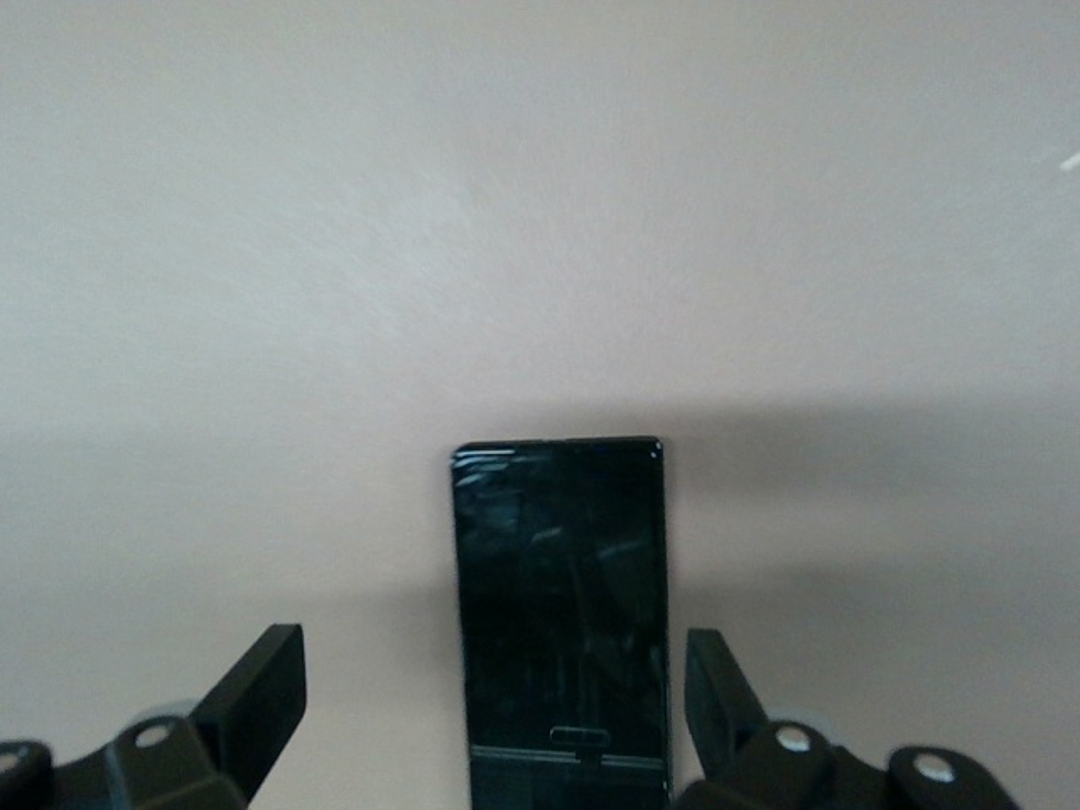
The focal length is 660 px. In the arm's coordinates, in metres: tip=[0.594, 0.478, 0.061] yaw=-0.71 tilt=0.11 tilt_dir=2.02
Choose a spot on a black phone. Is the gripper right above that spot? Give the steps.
Black phone: at (557, 518)
Spot straight below the gripper: (525, 577)
Offset right in the picture ≈ 0.011 m
Offset up in the picture ≈ 0.020 m
Picture right, in the arm's axes = (cos(yaw), sin(yaw)) = (cos(-0.71), sin(-0.71)) = (0.758, -0.652)
Picture up, in the arm's axes = (-sin(yaw), cos(yaw)) = (0.652, 0.758)
Move = offset right · picture right + offset up · picture up = 0.011 · (0.758, -0.652) + 0.020 · (0.652, 0.758) = (0.021, 0.008) m
New position = tip + move = (0.594, 0.478) + (0.021, 0.008) = (0.615, 0.486) m
Distance to move = √(0.021² + 0.008²) = 0.022 m
Lined up (within 0.02 m)? 0.022 ≥ 0.02, so no
